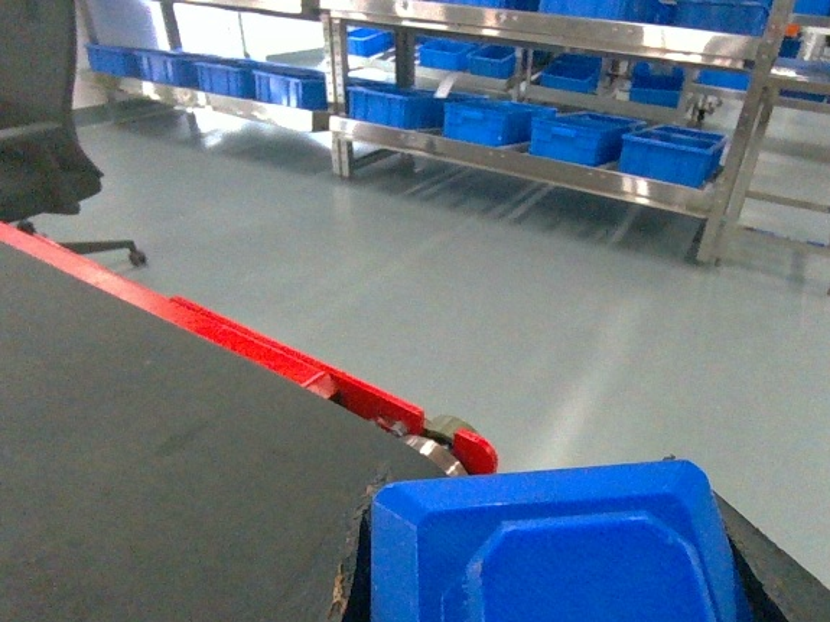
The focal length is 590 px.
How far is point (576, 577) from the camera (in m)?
0.066
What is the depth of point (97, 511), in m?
0.386
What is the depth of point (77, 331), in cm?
55.9
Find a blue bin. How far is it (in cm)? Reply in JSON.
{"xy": [669, 152], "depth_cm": 235.4}
